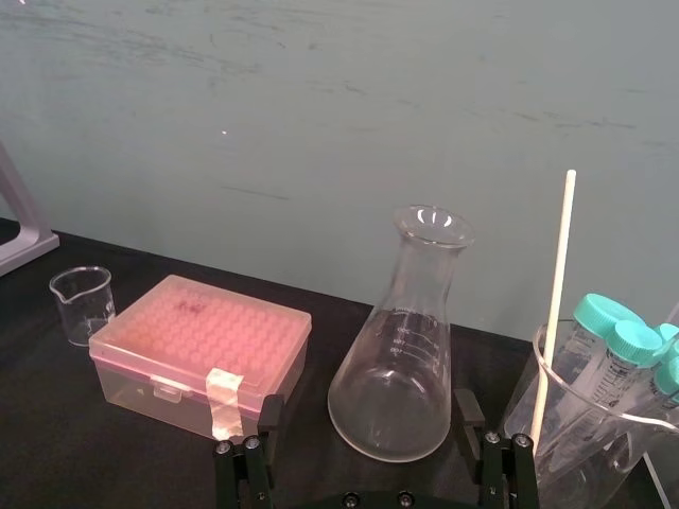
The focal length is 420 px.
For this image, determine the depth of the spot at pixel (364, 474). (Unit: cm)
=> 25.4 cm.
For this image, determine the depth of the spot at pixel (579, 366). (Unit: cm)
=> 24.0 cm.
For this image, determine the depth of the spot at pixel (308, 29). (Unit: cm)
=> 53.4 cm.
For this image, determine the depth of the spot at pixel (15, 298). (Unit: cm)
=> 35.0 cm.
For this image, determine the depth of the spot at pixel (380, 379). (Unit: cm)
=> 24.8 cm.
